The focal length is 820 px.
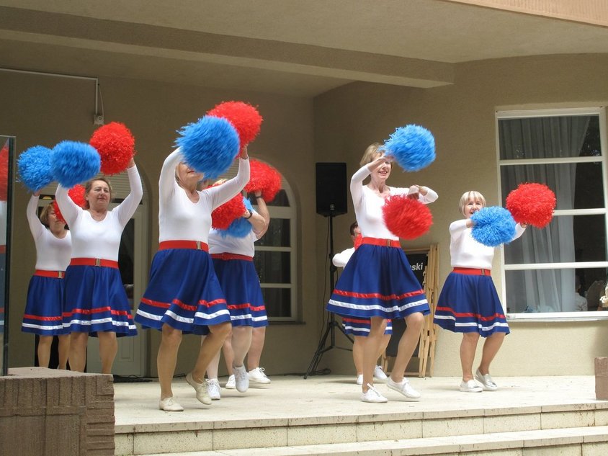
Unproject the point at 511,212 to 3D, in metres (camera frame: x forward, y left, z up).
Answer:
(6.61, -1.67, 0.13)

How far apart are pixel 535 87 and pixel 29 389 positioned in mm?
7481

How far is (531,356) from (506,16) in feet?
12.4

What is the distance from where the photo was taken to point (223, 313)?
15.9 ft

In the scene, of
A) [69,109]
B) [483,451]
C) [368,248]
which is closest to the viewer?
[483,451]

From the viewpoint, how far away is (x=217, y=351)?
5262 millimetres

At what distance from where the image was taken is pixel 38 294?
6603mm

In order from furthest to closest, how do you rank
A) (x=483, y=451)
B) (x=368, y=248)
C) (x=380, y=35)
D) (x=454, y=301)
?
(x=380, y=35) → (x=454, y=301) → (x=368, y=248) → (x=483, y=451)

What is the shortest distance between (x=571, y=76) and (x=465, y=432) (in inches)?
224

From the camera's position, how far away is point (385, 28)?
821 centimetres

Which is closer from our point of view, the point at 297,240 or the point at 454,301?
the point at 454,301

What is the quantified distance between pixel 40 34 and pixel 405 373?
5428 mm

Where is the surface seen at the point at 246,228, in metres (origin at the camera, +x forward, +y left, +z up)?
(6.35, 0.45, 0.00)

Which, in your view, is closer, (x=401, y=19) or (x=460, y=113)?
(x=401, y=19)

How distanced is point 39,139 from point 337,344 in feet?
14.9

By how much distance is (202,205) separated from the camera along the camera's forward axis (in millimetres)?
5063

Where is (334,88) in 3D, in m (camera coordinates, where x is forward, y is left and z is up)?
(11.26, -0.42, 1.91)

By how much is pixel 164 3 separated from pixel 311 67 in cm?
207

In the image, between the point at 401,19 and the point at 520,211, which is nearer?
the point at 520,211

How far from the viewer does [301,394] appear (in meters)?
6.73

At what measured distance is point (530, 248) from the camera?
31.6 feet

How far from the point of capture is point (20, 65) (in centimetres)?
980

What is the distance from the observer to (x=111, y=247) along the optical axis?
5.92 metres
